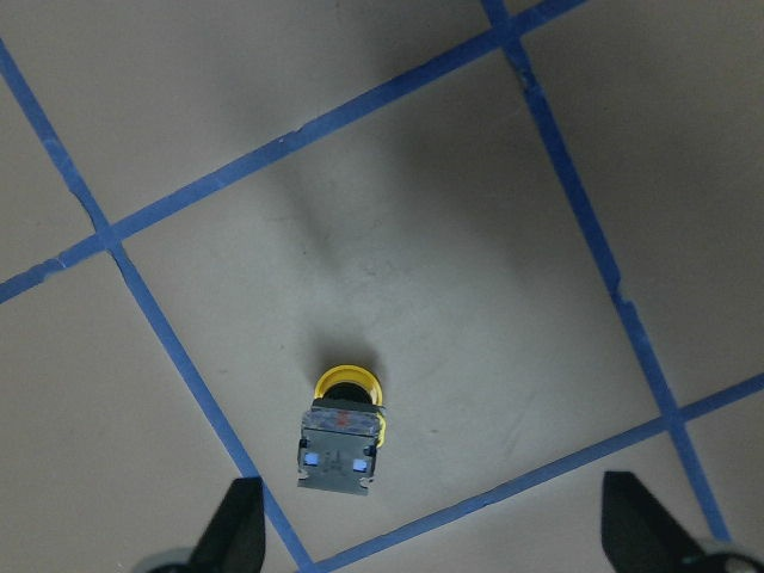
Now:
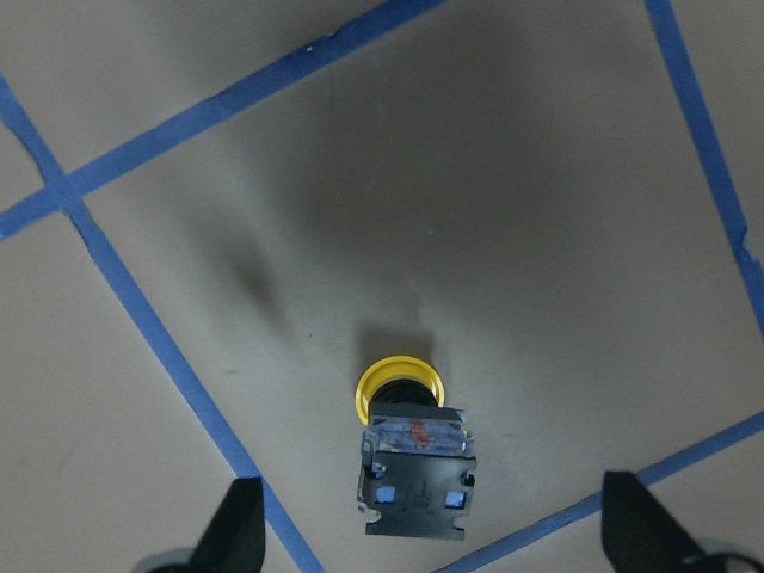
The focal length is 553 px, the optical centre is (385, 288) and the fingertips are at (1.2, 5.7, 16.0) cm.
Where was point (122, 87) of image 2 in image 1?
[151, 165]
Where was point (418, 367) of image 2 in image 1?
[362, 374]
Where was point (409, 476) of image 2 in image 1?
[328, 447]
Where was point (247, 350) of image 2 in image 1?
[236, 356]
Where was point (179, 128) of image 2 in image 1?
[189, 194]
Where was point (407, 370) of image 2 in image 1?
[353, 376]
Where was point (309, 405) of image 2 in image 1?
[281, 399]
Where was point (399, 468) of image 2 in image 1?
[321, 441]
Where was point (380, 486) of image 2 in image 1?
[307, 453]
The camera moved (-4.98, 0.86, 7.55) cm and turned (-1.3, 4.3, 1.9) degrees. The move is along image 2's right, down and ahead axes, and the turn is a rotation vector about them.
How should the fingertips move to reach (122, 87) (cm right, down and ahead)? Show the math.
Same point in image 1: (151, 165)
Lens distortion: small
Corrected for the turn = (151, 165) rotated by (1.3, -4.3, -1.9) degrees = (95, 156)
Disparity in y = 156 − 87 = 69 px
Pixels from centre = 156 − 288 = -132 px
Depth = (focal length × move down − pixels from centre × move ahead) / disparity = (553 × 0.86 − (-132) × 7.55) / 69 = (475.58 − (-996.6)) / 69 = 1472.18 / 69 = 21.3 cm
Right of the camera = (x − centre x) × depth / focal length = (122 − 385) × 21.3 / 553 = -10.1 cm
Down from the camera = (y − centre y) × depth / focal length = (87 − 288) × 21.3 / 553 = -7.7 cm
From the fingertips = (right, down, depth) − fingertips = (-10.1, -7.7, 21.3) − (1.2, 5.7, 16.0) = (-11.3, -13.4, 5.3) cm
Would closing now pinch that exact spot? no
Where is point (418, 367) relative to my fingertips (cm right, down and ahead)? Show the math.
Same point in image 1: (362, 374)
Lens distortion: small
Corrected for the turn = (362, 374) rotated by (1.3, -4.3, -1.9) degrees = (323, 363)
Disparity in x = 323 − 418 = -95 px
Pixels from centre = 323 − 385 = -62 px
Depth = (focal length × move right − pixels from centre × move ahead) / disparity = (553 × (-4.98) − (-62) × 7.55) / (-95) = (-2753.94 − (-468.1)) / (-95) = -2285.84 / (-95) = 24.1 cm
Right of the camera = (x − centre x) × depth / focal length = (418 − 385) × 24.1 / 553 = 1.4 cm
Down from the camera = (y − centre y) × depth / focal length = (367 − 288) × 24.1 / 553 = 3.4 cm
From the fingertips = (right, down, depth) − fingertips = (1.4, 3.4, 24.1) − (1.2, 5.7, 16.0) = (0.2, -2.3, 8.1) cm
Would closing now pinch that exact spot? no
